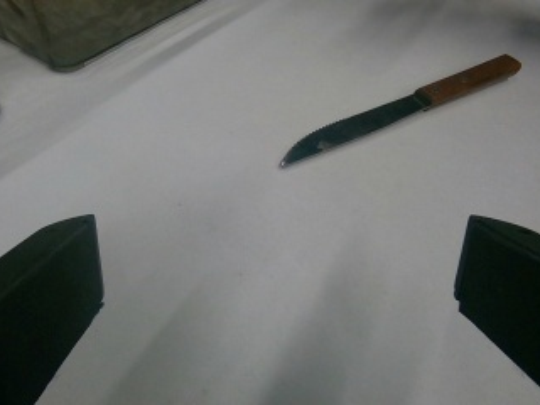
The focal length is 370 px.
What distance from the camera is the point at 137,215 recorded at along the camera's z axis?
14.7cm

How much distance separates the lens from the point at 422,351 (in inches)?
5.35

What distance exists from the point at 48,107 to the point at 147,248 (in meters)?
0.096

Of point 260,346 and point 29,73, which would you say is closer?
point 260,346

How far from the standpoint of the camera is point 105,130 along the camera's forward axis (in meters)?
0.171

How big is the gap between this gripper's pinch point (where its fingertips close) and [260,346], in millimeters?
44

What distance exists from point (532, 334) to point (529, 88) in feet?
0.885

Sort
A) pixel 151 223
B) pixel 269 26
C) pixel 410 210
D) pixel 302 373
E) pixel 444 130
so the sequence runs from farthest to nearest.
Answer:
pixel 269 26
pixel 444 130
pixel 410 210
pixel 151 223
pixel 302 373

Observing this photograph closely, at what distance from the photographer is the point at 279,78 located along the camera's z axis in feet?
0.735

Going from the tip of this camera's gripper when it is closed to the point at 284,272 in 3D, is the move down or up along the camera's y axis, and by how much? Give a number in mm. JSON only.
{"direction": "down", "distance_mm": 20}

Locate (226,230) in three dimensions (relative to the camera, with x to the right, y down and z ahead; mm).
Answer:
(-18, 11, 151)

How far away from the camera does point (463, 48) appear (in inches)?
11.66

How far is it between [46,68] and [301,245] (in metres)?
0.166

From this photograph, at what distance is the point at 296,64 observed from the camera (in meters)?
0.237

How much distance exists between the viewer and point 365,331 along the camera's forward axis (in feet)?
0.446

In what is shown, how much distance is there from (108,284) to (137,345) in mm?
24

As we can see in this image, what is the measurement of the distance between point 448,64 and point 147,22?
212mm

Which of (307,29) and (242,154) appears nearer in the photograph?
(242,154)

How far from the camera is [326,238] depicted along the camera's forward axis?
15.8 cm

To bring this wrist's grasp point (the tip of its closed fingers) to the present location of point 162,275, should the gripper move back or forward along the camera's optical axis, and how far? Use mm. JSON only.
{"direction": "forward", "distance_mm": 19}

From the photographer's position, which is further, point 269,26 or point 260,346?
point 269,26

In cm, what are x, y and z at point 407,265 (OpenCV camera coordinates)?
(5.7, 2.7, 15.8)

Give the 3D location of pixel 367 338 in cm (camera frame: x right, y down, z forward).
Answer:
(3.5, 4.9, 13.5)

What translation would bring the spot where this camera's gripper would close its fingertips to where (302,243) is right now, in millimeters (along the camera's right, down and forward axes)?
(12, 10, 40)

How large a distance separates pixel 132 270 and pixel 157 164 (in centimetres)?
5.4

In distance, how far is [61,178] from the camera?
150 millimetres

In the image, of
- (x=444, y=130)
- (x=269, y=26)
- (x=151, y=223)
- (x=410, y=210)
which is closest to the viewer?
(x=151, y=223)
